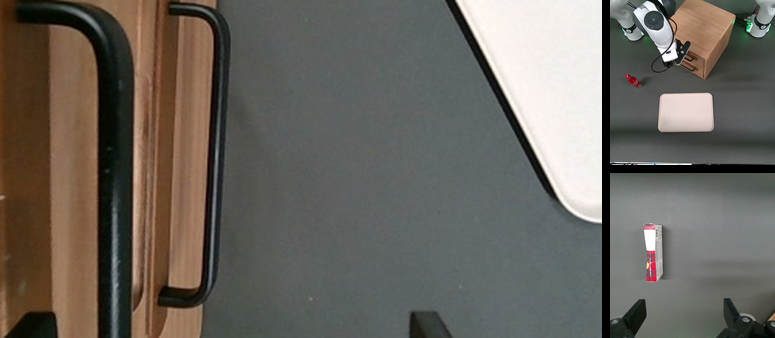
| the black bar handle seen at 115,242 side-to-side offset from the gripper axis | Left 1.3 inches |
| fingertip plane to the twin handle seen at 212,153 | 7.2 inches |
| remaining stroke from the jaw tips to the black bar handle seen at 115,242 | 0.7 inches |
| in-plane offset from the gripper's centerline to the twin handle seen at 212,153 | Left 0.8 inches, then up 0.4 inches |
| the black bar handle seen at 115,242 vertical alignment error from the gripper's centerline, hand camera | Up 0.6 inches |
